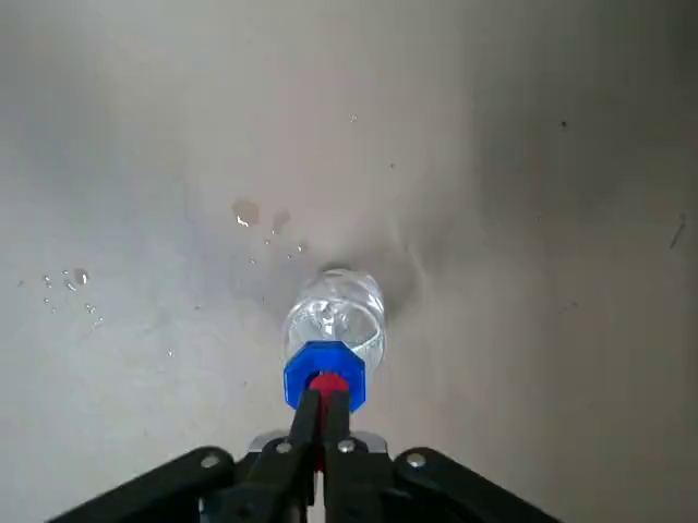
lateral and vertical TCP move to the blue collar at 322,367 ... Left by 0.3 cm / up by 1.0 cm.
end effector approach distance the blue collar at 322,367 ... 1.9 cm.
